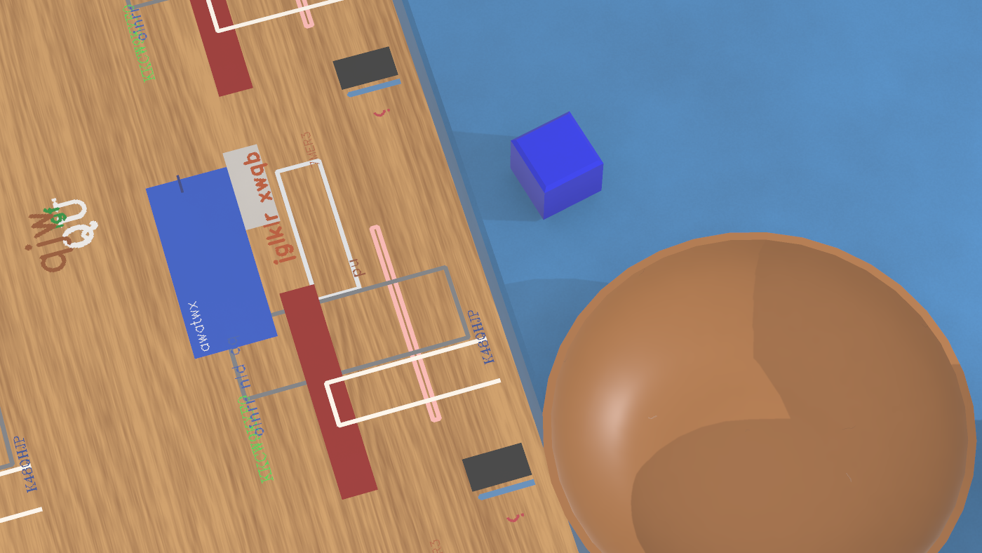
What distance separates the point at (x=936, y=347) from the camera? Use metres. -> 1.089
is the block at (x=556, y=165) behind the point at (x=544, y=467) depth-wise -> Nope.
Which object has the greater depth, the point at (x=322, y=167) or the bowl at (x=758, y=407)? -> point at (x=322, y=167)
